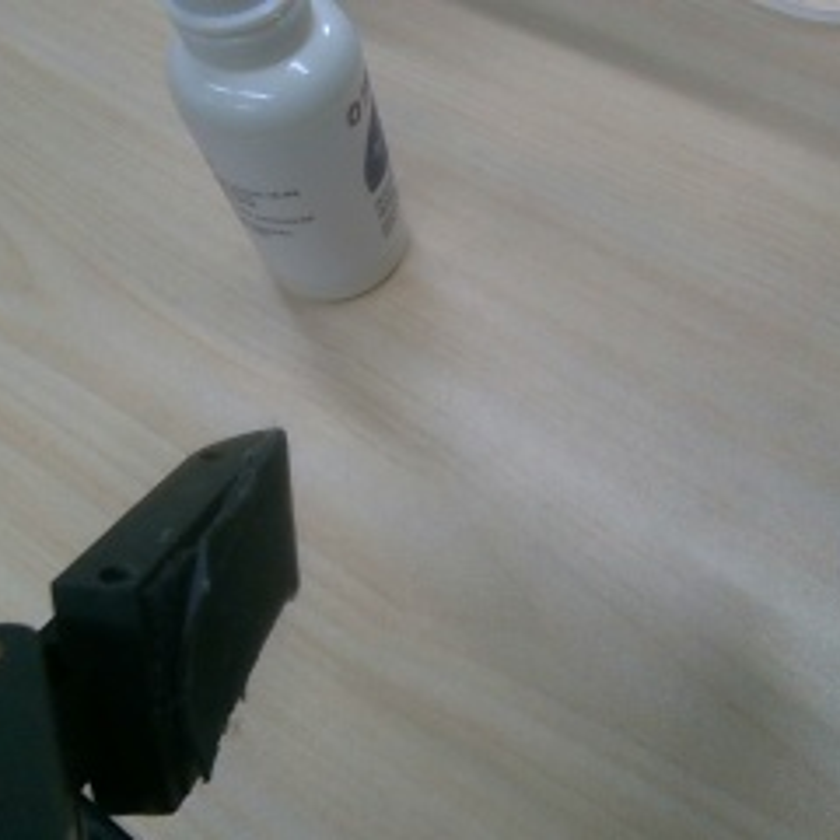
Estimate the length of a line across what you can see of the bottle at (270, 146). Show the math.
Physical size ≈ 3.0 cm
Edge pixels: (207, 162), (380, 119)
Apparent size = sqrt((380 - 207)^2 + (162 - 119)^2) = 178 px
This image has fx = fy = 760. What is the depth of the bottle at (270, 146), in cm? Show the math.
Depth = focal length * physical size / apparent size = 760 * 3.0 / 178 = 12.8 cm
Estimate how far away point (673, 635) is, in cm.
12.6
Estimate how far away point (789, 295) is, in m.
0.151
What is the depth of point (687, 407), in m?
0.142
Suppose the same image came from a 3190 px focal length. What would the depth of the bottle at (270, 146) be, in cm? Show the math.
Depth = focal length * physical size / apparent size = 3190 * 3.0 / 178 = 53.8 cm
